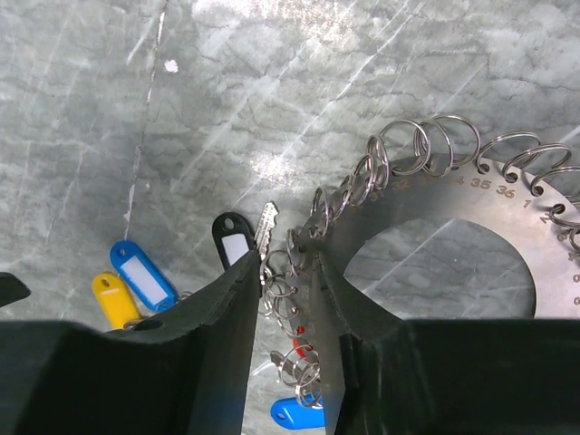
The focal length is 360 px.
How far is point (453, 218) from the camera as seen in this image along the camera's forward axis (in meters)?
0.154

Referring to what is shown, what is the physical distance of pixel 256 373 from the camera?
21.3 cm

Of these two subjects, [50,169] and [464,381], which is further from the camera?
[50,169]

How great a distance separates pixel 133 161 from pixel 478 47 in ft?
0.538

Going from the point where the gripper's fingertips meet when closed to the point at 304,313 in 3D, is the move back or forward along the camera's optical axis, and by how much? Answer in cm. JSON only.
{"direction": "forward", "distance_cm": 3.6}

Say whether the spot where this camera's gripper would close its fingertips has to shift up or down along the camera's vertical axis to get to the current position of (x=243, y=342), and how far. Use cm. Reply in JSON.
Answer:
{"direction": "down", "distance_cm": 2.2}

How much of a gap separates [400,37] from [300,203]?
80mm

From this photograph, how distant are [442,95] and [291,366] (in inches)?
6.32

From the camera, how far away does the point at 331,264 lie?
127 mm

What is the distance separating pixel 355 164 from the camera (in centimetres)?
15.7

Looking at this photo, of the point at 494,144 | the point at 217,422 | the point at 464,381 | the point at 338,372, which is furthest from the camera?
the point at 494,144

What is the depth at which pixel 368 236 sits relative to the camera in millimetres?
162

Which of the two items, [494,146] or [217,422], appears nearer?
[217,422]

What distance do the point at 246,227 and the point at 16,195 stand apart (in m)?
0.146

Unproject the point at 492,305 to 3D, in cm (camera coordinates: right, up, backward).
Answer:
(9.1, -4.2, -16.4)

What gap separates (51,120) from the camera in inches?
7.32

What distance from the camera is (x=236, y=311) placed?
4.03 inches

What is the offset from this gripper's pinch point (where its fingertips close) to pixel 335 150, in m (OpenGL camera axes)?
(0.022, 0.047, -0.007)

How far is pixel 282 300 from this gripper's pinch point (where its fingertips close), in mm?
48

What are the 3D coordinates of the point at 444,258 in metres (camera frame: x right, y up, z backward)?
(0.067, -0.020, -0.162)

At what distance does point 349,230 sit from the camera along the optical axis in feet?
0.529

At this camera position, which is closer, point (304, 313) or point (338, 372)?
point (338, 372)

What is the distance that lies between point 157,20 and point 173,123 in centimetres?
4.5

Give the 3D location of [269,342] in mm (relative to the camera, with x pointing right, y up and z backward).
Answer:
(-15, -72, -202)

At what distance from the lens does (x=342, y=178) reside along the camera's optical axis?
0.525 ft

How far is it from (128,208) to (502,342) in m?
0.196

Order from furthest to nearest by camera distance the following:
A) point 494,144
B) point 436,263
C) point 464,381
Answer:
point 436,263 > point 494,144 > point 464,381
